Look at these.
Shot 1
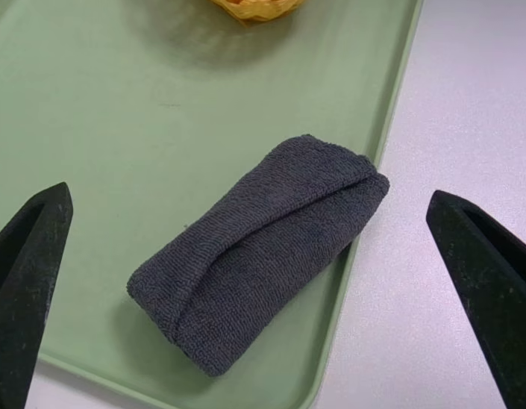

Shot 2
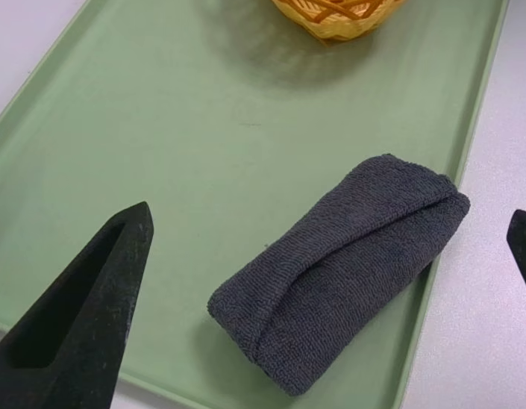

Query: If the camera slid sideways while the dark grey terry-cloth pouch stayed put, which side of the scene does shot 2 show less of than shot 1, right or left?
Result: right
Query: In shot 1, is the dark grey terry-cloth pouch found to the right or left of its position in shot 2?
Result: left
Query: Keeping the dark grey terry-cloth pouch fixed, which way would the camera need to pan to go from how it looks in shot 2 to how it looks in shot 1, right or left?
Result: right
